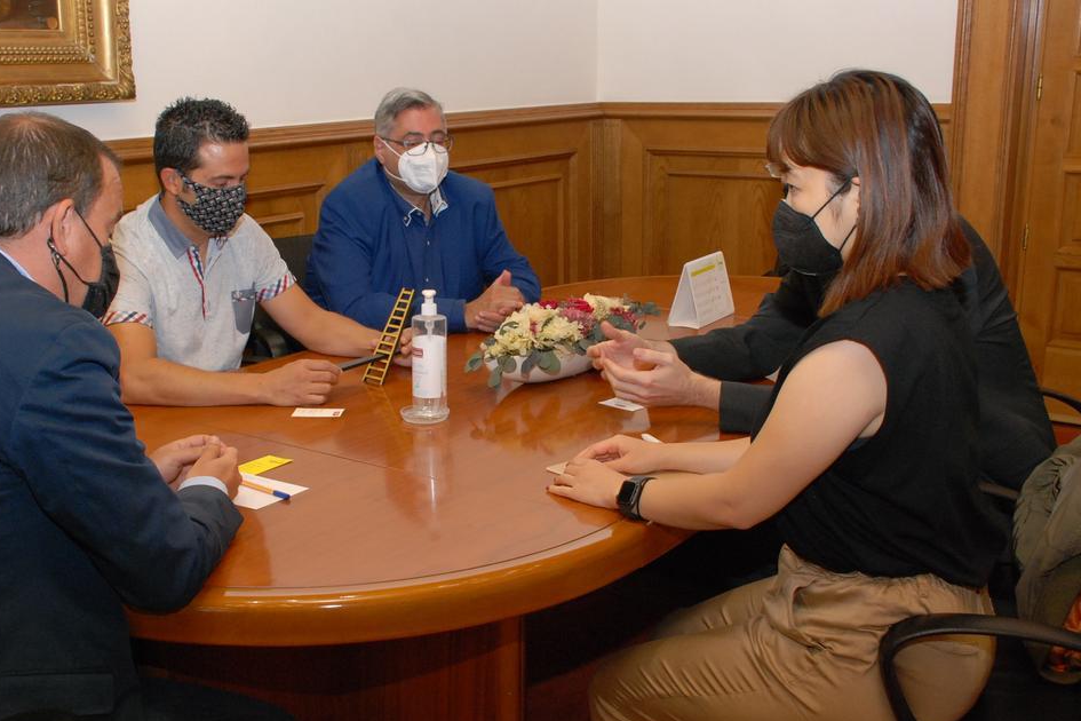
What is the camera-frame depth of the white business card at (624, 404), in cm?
224.0
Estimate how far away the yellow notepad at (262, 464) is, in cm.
190.9
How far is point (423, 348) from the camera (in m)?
2.121
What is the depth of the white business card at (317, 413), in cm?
222.1
